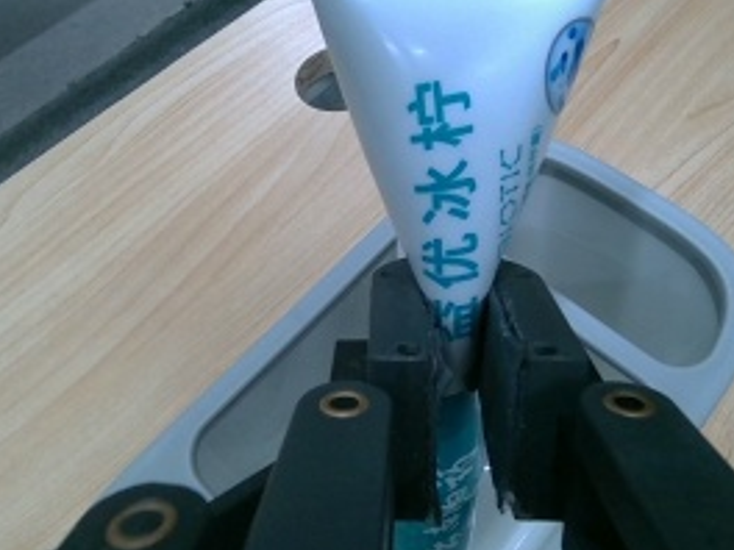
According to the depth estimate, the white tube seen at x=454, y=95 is 0.071 meters from the camera.
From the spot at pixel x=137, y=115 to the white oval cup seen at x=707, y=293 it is 0.294 meters.
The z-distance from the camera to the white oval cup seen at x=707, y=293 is 0.128 meters.
